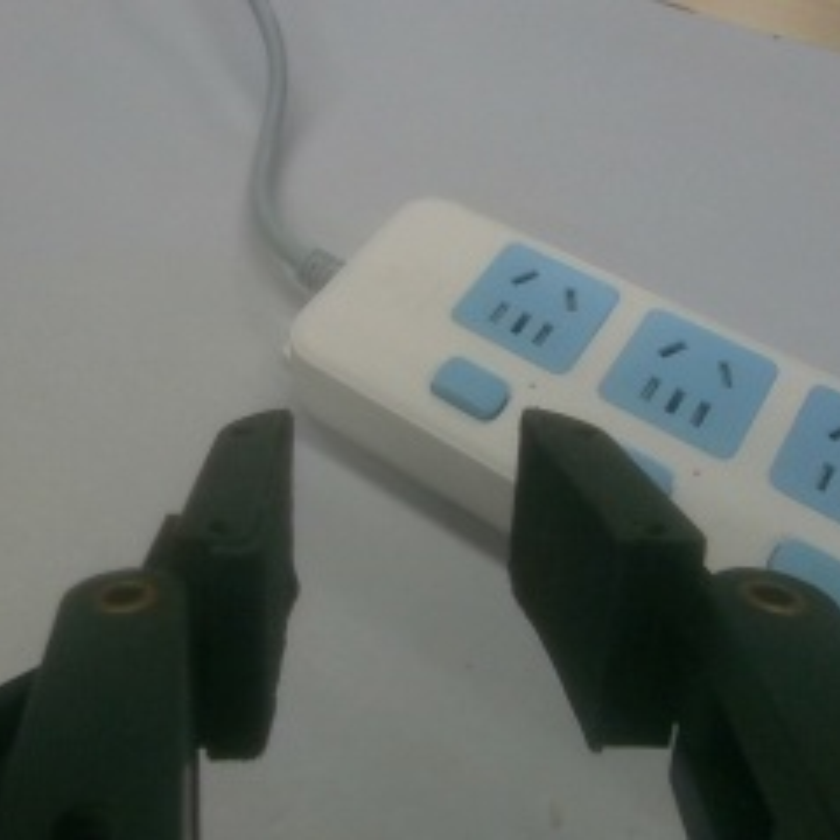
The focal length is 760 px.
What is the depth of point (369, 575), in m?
0.192
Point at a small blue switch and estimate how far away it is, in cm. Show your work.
Pixel: (470, 390)
Edges: (437, 372), (503, 404)
Size in the image = √((503 − 437)² + (404 − 372)²) = 73 px
Real size ≈ 1.8 cm
Distance from the camera = focal length × real size ÷ size in the image = 760 × 1.8 ÷ 73 = 18.7 cm
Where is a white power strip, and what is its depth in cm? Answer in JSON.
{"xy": [467, 327], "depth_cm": 19.5}
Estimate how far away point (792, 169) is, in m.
0.263
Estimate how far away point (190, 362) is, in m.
0.229
